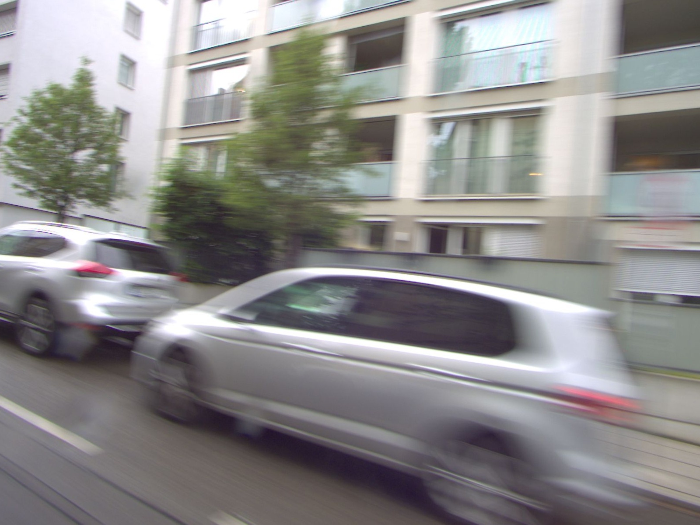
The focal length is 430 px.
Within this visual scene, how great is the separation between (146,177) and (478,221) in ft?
68.8

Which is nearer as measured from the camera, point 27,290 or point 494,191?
point 27,290

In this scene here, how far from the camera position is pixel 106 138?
13.6 meters

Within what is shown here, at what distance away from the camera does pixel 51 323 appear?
5276 millimetres

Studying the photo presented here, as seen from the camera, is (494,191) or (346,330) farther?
(494,191)

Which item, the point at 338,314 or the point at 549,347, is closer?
the point at 549,347

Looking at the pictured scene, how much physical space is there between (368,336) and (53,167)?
1358 centimetres

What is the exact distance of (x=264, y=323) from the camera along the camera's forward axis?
12.5ft

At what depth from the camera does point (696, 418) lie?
5428 mm

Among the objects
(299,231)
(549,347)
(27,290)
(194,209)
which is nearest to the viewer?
(549,347)

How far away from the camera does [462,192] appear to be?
1177cm

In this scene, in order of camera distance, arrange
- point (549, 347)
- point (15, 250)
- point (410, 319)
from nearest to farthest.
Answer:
point (549, 347) → point (410, 319) → point (15, 250)

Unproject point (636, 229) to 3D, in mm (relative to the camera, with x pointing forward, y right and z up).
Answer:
(9887, 6441, 697)

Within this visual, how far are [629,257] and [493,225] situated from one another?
10.1 ft

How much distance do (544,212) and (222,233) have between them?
7.99 metres

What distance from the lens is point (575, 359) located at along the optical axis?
2.80m

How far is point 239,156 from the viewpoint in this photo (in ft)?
27.4

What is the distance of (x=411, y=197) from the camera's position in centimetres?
1213

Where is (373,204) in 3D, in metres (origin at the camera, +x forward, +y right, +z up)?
(12.59, 0.67, 1.61)

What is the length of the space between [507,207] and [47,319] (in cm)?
980

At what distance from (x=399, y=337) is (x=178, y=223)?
8.23m

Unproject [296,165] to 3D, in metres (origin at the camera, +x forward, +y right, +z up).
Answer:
(8.32, -1.02, 1.79)

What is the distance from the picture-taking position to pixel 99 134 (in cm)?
1323
